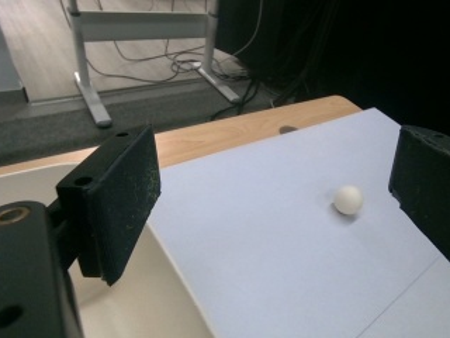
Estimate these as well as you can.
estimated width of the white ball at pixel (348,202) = 1.5 inches
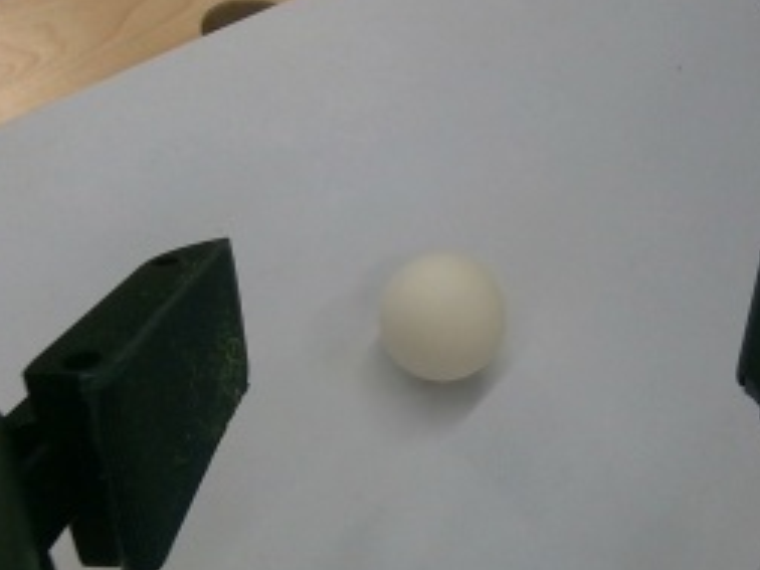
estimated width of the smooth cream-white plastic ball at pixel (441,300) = 1.5 inches
